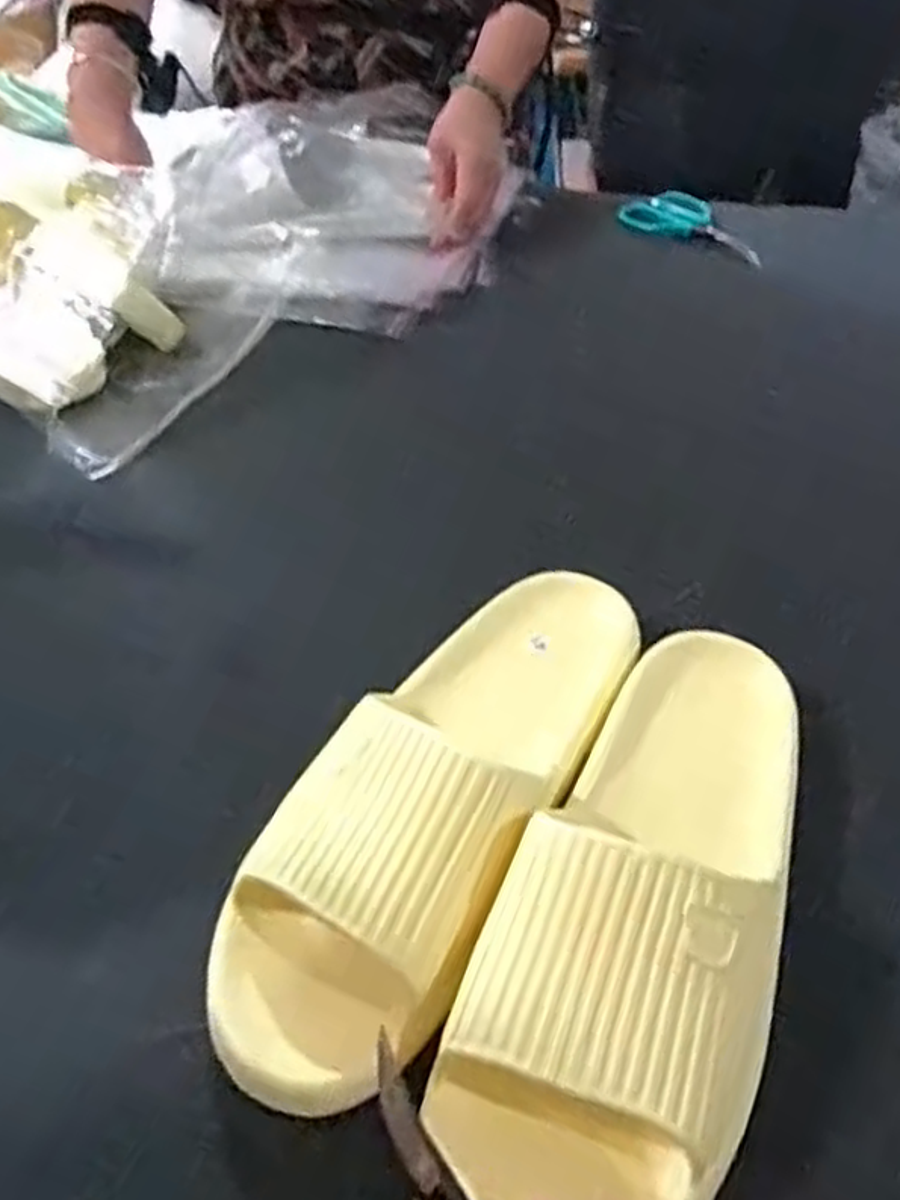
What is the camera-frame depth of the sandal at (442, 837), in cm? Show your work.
Edge pixels: (554, 571), (264, 1107)
Real size across the line of sight ~ 26.3 cm
Size in pixels = sqrt((554 - 264)**2 + (1107 - 571)**2) = 609 px
Focal length ~ 930 px
Depth = focal length * real size / size in pixels = 930 * 26.3 / 609 = 40.2 cm
